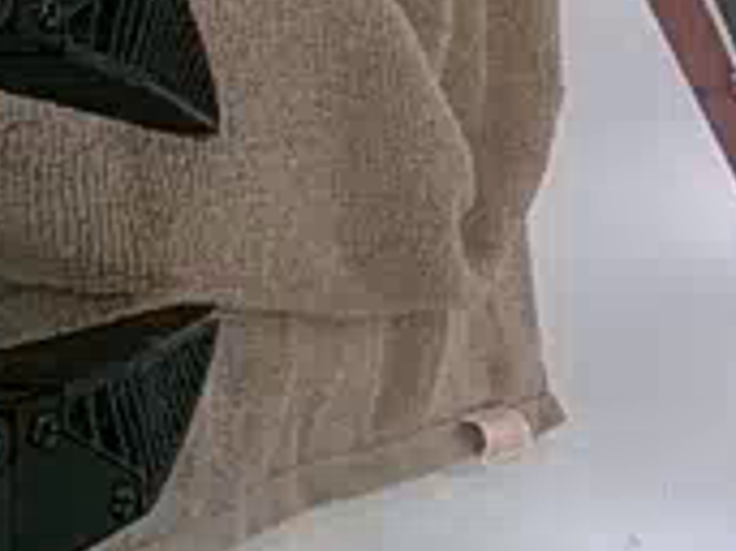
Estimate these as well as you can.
* **camera range to the spot at pixel (540, 303):** 42.0 centimeters
* **farther object (the spot at pixel (423, 139) | the spot at pixel (484, 363)):** the spot at pixel (484, 363)
* **the spot at pixel (256, 213) camera depth:** 23.7 centimeters
* **depth order the spot at pixel (604, 376) vs the spot at pixel (27, 294) - farther:** the spot at pixel (604, 376)
* **distance between the spot at pixel (423, 139) and the spot at pixel (540, 303):** 18.9 centimeters
* **the spot at pixel (36, 135) distance to camera:** 21.2 centimeters
* **the spot at pixel (484, 363) → the spot at pixel (27, 294) length:** 18.0 centimeters
* **est. distance the spot at pixel (256, 213) to the spot at pixel (604, 376):** 27.3 centimeters
